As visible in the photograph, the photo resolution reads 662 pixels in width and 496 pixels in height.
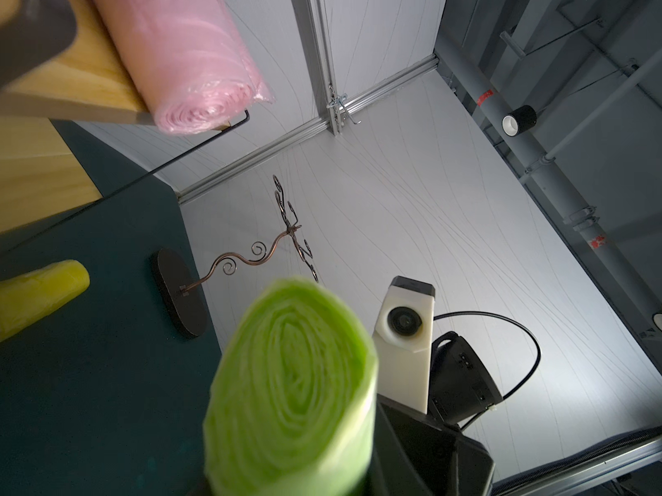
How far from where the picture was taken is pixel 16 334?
31.3cm

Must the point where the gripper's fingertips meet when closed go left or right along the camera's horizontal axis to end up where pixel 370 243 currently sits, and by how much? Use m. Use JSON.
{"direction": "right", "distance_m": 0.118}

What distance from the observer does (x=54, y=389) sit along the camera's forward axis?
330mm

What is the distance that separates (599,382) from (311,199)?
31.59 inches

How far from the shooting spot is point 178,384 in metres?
0.54

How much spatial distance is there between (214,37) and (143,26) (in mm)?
25

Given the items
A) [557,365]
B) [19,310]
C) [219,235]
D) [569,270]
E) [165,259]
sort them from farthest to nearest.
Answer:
[219,235] → [569,270] → [557,365] → [165,259] → [19,310]

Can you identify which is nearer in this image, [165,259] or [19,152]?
[19,152]

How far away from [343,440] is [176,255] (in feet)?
2.44

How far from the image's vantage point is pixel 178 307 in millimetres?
613

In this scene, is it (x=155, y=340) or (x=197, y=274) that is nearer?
(x=155, y=340)

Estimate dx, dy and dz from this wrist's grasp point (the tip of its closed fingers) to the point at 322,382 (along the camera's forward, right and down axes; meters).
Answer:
(-0.022, 0.004, -0.014)

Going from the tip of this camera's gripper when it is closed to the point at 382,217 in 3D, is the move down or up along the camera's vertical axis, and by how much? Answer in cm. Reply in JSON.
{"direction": "up", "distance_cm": 13.3}

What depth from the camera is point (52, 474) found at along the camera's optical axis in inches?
11.72

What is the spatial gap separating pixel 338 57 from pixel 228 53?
74.6cm

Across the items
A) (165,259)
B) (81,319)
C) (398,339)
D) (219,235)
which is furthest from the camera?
(219,235)

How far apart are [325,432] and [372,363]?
20 mm

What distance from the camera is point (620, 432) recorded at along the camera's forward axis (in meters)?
0.64

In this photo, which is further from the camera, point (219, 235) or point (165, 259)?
point (219, 235)

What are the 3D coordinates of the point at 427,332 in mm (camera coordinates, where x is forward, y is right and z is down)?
(177, 58, 48)

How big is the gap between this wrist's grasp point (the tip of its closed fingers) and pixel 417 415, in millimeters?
121

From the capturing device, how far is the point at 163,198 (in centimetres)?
77.9

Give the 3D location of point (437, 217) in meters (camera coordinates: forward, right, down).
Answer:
(0.799, 0.295, -0.082)

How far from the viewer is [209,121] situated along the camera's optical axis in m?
0.13

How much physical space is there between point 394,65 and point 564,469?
1041mm

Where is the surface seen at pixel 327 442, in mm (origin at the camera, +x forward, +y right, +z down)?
(66, -1, 42)

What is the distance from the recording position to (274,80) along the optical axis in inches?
28.23
